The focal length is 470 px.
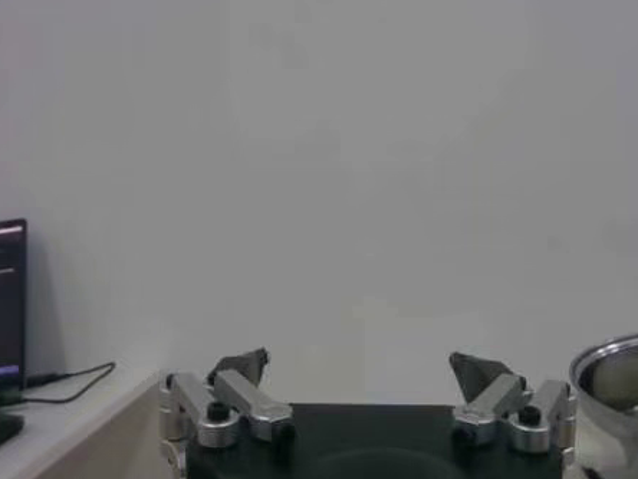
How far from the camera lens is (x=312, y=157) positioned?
27.66 inches

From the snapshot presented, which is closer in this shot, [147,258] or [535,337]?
[535,337]

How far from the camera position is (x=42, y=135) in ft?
2.488

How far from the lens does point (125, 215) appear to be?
2.438 feet

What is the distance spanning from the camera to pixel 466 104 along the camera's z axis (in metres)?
0.672

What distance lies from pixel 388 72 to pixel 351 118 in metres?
0.085

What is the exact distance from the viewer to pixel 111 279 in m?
0.749

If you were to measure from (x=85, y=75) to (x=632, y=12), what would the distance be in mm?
810

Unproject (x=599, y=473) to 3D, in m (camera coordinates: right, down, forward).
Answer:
(0.212, 0.177, 0.342)

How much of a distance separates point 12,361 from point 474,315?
2.241ft

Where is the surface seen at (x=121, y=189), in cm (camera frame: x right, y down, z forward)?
(-30.3, -7.7, 74.3)

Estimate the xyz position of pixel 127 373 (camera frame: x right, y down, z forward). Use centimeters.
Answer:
(-28.3, 19.8, 71.1)

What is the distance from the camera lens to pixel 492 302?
0.676 m

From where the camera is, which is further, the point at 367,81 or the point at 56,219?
the point at 56,219

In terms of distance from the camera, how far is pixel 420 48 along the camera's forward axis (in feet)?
2.221

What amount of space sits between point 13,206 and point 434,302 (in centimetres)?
67.4

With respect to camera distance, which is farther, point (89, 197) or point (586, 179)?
point (89, 197)

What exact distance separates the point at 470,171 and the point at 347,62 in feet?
0.789

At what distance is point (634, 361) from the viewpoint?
1.510ft

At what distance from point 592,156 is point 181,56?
2.036 ft

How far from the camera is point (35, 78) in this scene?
2.483 ft
